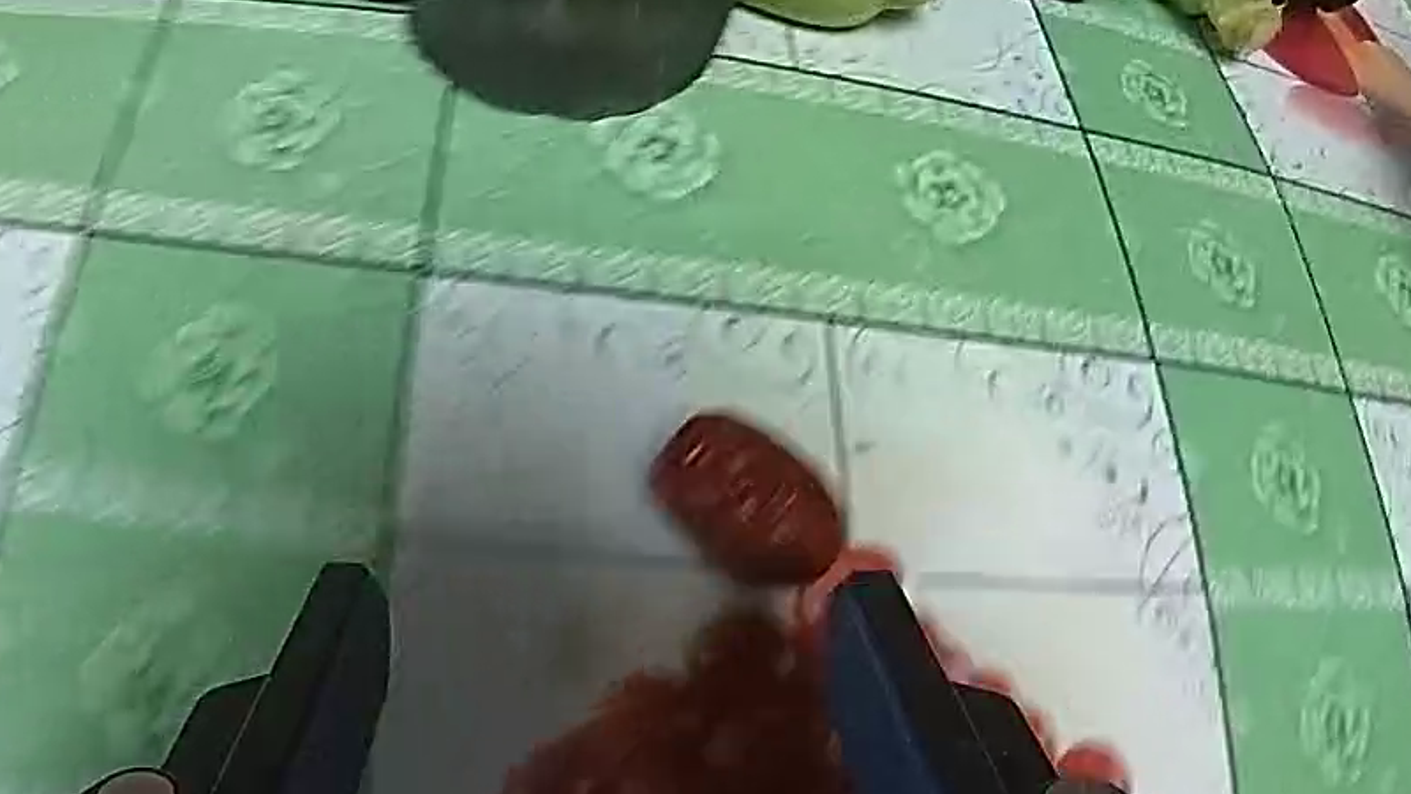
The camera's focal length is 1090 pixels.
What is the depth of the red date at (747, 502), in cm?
15.5
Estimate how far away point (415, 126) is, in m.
0.191
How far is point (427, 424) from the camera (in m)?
0.160
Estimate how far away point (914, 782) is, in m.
0.084
